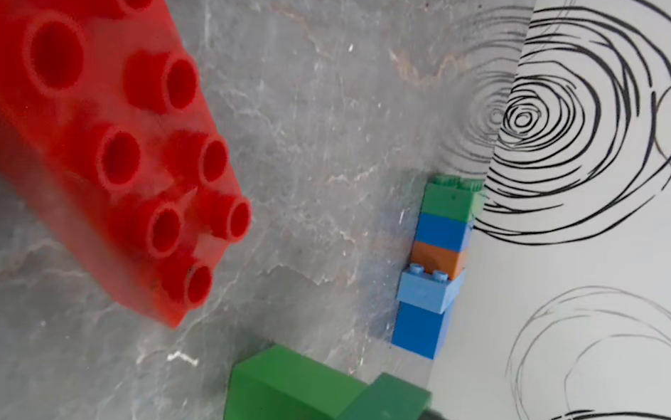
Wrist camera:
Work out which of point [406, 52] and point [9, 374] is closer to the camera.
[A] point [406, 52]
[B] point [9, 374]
[B]
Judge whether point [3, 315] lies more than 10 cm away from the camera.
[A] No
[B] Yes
[A]
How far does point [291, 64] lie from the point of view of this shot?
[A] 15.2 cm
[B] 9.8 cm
[A]
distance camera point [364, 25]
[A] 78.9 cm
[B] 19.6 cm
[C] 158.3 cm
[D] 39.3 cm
[B]
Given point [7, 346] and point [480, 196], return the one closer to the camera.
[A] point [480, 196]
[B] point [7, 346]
[B]
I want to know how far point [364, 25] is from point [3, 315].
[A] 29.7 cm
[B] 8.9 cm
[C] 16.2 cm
[C]
